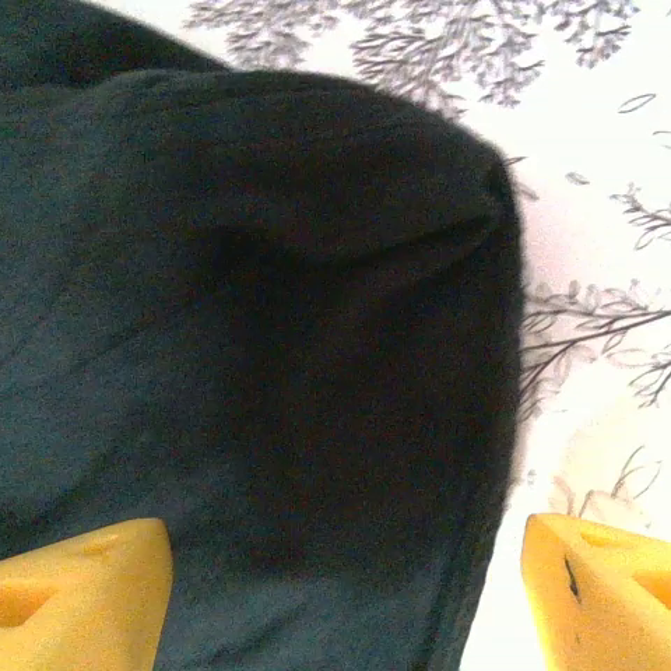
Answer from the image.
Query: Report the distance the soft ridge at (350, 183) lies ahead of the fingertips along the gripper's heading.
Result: 2.5 centimeters ahead.
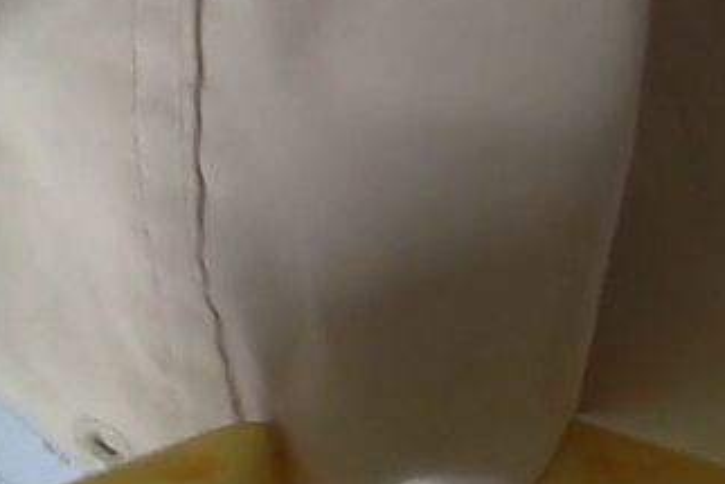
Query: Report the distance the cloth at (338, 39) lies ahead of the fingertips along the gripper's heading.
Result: 1.7 centimeters ahead.
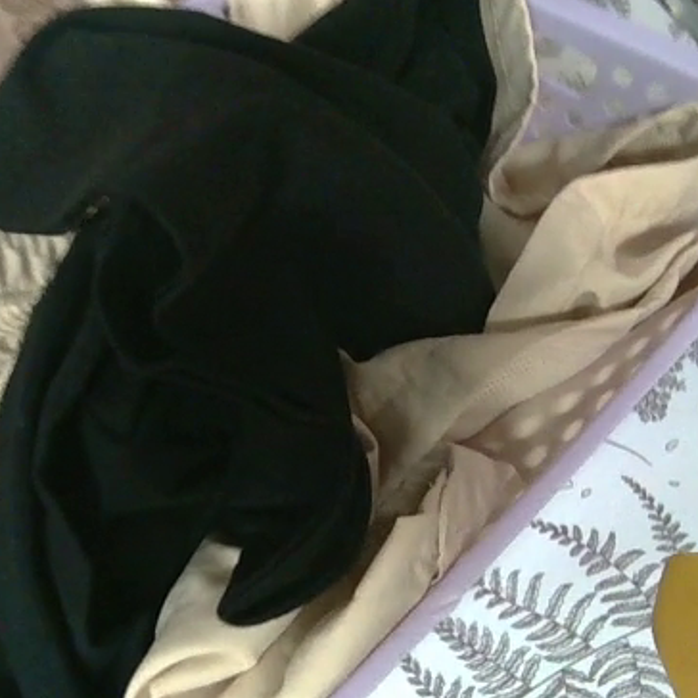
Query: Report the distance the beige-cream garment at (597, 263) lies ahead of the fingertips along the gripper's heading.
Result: 14.0 centimeters ahead.
